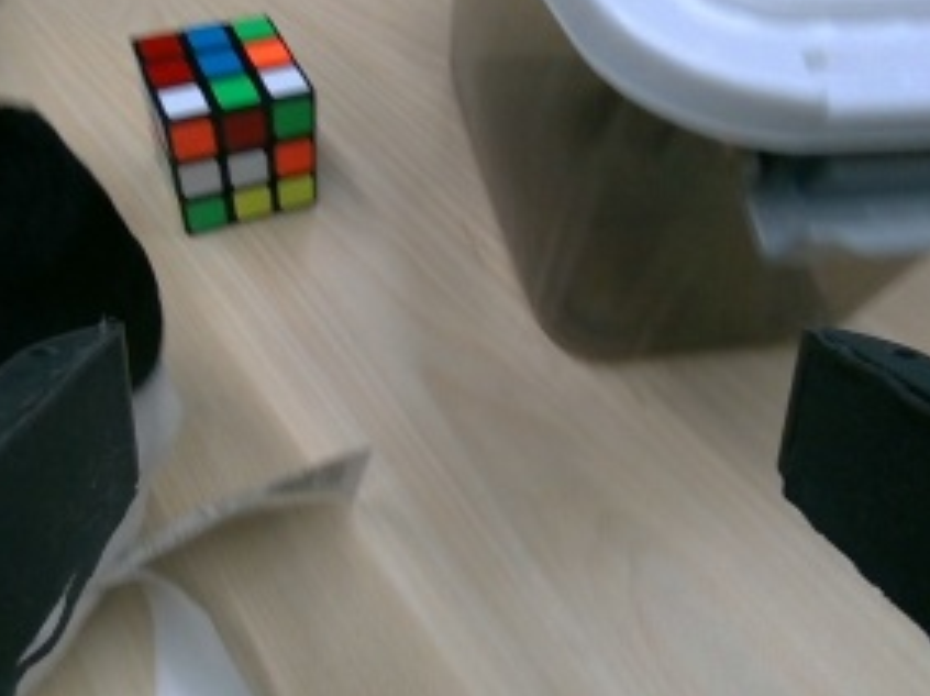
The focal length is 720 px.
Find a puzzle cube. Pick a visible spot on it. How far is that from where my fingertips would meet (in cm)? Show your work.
Where the fingertips would meet: at (451, 344), depth: about 11.2 cm
Puzzle cube: at (229, 84), depth: about 25.8 cm
Ahead = object depth - fingertip depth = 25.8 - 11.2 = 14.6 cm
Right of the fingertips: about -6.8 cm
Down from the fingertips: about -8.5 cm
Distance = sqrt(ahead^2 + right^2 + down^2) = sqrt(14.6^2 + (-6.8)^2 + (-8.5)^2) = 18.2 cm
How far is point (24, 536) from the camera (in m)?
0.065
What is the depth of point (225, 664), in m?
0.193
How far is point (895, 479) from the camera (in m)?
0.071
